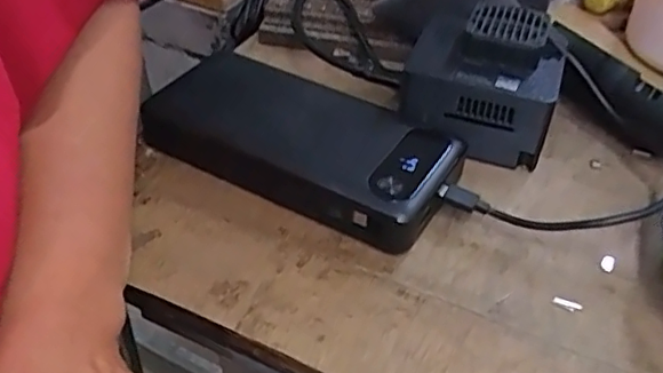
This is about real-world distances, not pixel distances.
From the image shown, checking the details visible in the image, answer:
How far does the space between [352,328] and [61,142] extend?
13.8 cm

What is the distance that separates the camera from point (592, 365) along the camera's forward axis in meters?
0.260

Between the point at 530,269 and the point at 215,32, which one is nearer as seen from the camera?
the point at 530,269

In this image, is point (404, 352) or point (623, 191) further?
point (623, 191)

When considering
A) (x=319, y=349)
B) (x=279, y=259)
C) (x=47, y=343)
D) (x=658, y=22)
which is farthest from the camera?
(x=658, y=22)

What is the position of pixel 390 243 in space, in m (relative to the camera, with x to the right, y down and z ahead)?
(0.026, 0.025, 0.295)

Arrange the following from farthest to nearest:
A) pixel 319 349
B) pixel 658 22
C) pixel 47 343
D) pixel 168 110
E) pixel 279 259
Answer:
pixel 658 22 > pixel 168 110 > pixel 279 259 > pixel 319 349 > pixel 47 343

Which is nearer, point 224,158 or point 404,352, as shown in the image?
point 404,352

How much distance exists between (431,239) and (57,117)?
17.1 cm

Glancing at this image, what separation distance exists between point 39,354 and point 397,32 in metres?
0.288

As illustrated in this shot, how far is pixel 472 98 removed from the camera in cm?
32.9

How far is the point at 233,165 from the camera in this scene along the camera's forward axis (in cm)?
32.3

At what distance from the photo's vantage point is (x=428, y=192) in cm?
30.6

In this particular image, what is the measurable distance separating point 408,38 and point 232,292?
0.698 ft

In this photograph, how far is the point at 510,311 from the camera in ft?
0.914

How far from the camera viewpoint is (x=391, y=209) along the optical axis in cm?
28.9

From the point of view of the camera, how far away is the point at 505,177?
0.345 meters

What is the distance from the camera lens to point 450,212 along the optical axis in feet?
1.039

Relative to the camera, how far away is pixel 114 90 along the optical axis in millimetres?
306

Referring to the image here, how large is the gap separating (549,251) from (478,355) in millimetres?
70

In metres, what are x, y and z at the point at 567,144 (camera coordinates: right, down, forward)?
(0.129, -0.023, 0.365)

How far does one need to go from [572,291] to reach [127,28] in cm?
23.8

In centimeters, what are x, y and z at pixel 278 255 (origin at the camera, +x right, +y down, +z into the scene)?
(-2.4, 3.1, 29.7)
